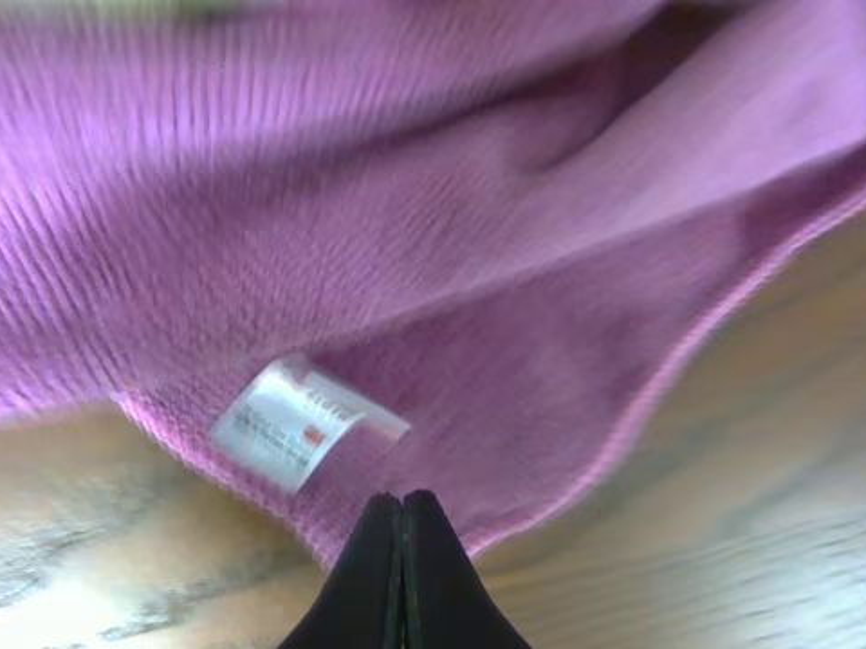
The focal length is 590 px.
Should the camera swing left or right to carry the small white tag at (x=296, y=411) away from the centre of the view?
right
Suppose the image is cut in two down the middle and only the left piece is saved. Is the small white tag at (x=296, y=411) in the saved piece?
yes
